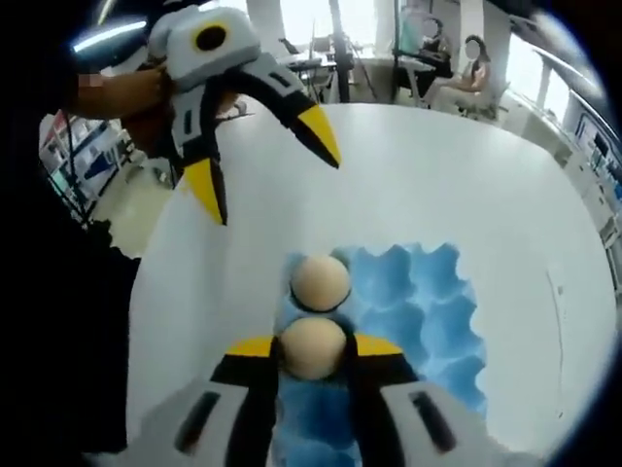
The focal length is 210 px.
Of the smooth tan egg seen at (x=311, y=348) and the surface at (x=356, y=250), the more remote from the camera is the surface at (x=356, y=250).
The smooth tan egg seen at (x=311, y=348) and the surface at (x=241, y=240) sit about 5.8in from each other.
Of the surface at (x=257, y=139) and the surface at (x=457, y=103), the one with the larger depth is the surface at (x=457, y=103).
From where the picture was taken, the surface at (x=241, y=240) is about 8.2in away.
